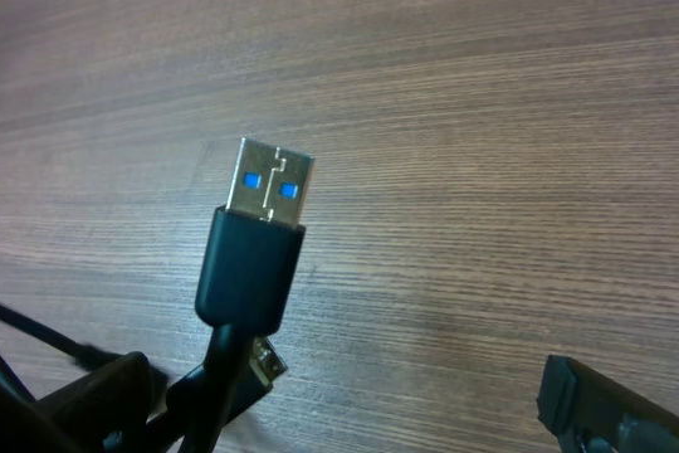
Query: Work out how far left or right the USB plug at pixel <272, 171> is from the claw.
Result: 0.018 meters to the left.
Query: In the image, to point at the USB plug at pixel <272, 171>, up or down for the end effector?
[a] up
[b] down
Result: a
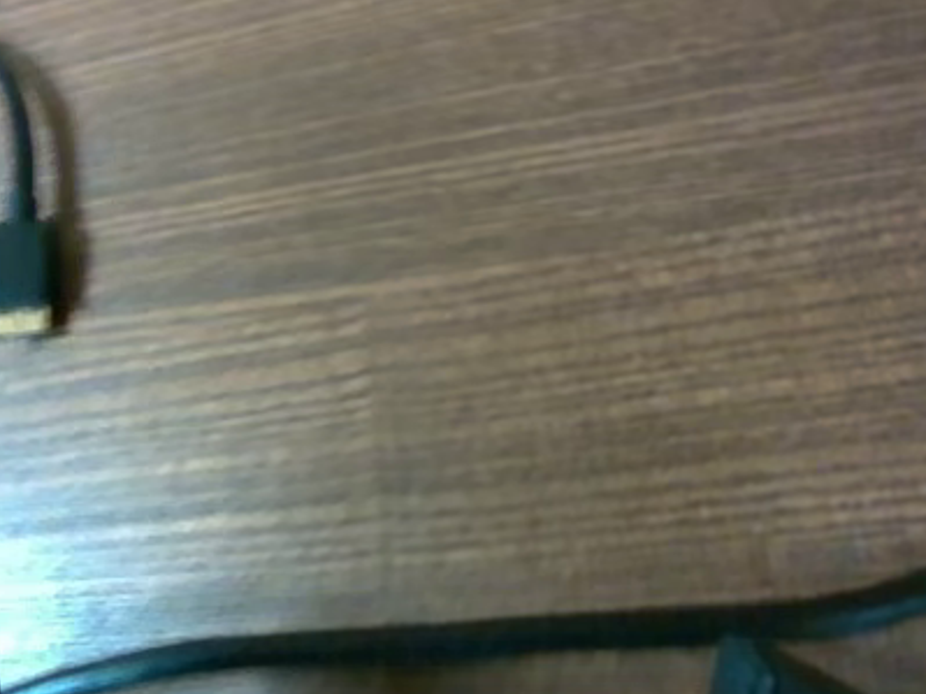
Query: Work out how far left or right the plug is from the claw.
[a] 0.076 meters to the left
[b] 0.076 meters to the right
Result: a
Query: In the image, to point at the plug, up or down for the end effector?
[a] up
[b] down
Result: a
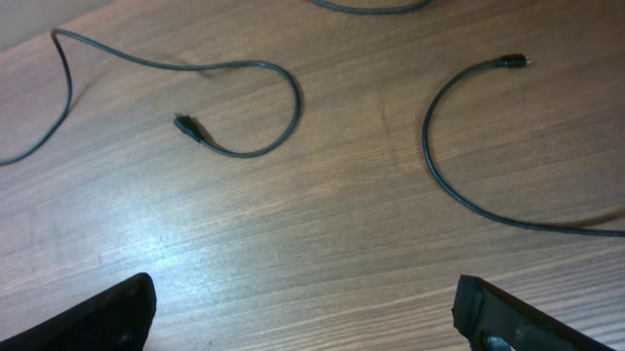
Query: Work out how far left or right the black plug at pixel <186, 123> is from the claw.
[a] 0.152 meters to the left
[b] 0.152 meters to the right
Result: a
